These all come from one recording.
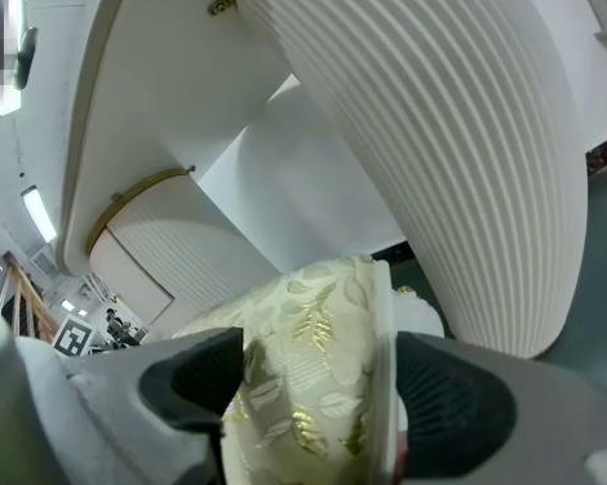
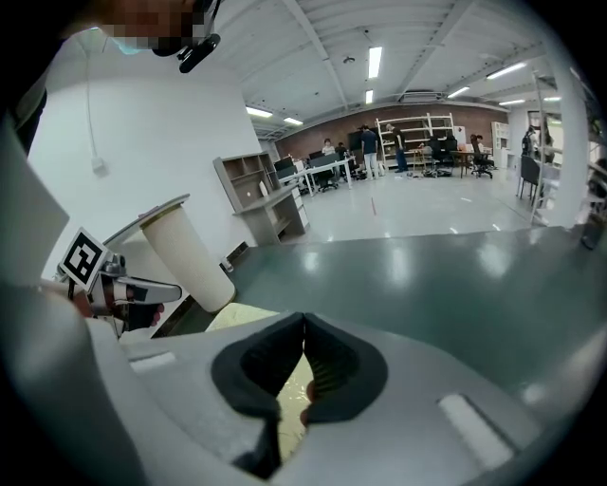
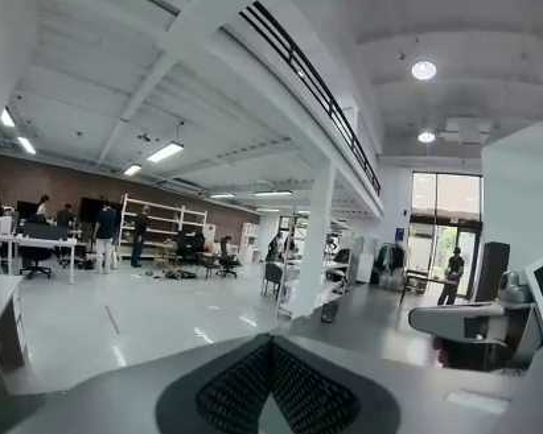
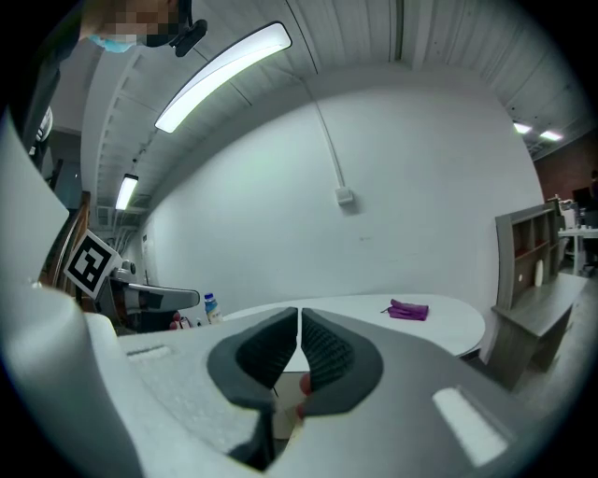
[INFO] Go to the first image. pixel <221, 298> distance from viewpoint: 45cm
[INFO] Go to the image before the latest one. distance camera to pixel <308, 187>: 497cm
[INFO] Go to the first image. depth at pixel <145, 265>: 36cm
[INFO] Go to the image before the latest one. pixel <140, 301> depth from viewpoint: 280cm
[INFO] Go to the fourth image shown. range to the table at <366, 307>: 61cm
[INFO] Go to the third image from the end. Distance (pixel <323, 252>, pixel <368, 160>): 413cm
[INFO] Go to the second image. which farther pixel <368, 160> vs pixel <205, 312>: pixel <368, 160>
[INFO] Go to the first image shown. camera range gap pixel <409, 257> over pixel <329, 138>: 10cm
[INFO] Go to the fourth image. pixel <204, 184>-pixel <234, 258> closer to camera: pixel <234, 258>
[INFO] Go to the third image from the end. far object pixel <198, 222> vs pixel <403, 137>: pixel <403, 137>
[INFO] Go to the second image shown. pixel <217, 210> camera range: 134cm
